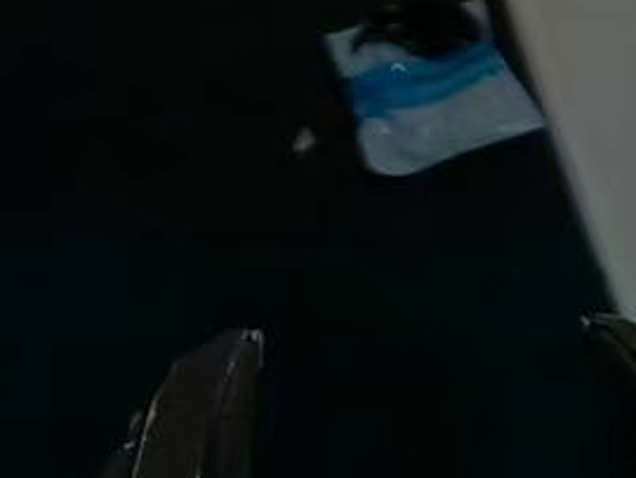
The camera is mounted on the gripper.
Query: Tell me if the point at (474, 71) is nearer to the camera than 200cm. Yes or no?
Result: Yes
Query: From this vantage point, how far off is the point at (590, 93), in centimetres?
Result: About 93.0cm
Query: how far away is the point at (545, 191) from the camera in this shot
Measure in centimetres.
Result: About 86.6cm
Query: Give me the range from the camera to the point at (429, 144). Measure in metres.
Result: About 0.905m
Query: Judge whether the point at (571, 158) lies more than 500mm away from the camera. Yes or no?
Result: Yes
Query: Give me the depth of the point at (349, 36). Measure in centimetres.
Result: About 99.1cm
